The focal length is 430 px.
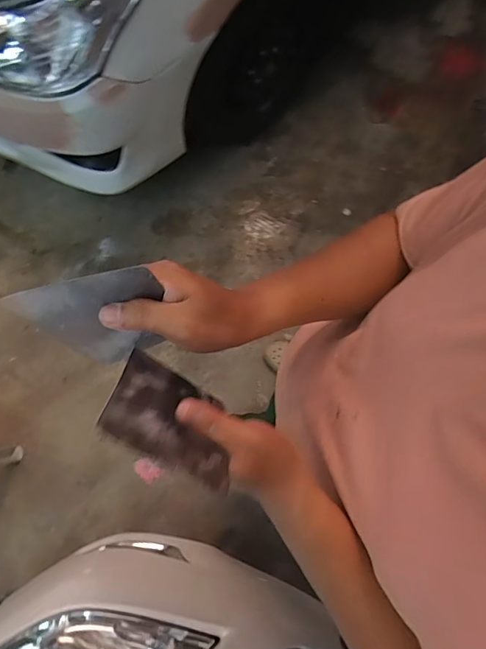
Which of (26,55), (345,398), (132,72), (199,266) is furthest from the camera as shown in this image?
(199,266)

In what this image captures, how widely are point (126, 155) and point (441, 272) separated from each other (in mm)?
1152

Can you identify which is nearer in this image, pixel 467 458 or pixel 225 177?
pixel 467 458

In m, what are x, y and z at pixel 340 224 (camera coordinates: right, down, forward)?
(0.388, -0.400, 1.690)

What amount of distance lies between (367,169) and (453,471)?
1.677 m

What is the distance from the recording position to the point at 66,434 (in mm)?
1562

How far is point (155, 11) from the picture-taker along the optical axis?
96.6 centimetres

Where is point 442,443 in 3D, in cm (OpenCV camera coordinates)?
(13.0, 7.7, 28.4)

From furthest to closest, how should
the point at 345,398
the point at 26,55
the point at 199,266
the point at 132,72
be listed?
1. the point at 199,266
2. the point at 132,72
3. the point at 26,55
4. the point at 345,398

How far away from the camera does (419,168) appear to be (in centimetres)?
179.3

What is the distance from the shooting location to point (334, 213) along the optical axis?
1.682 metres

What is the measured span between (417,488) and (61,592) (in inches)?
35.34

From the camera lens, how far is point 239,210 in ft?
5.522

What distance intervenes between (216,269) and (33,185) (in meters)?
0.792

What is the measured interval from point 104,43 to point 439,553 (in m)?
1.138

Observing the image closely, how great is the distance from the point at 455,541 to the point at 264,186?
5.229 ft

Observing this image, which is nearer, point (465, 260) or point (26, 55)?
point (465, 260)

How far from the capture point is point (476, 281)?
287 mm

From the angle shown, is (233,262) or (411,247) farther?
(233,262)

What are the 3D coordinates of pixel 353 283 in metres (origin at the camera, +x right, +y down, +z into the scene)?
(0.107, -0.041, 0.415)

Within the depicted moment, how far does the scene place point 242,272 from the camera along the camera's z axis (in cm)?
164.7

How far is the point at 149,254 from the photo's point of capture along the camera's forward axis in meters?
1.623

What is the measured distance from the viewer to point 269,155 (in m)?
1.729
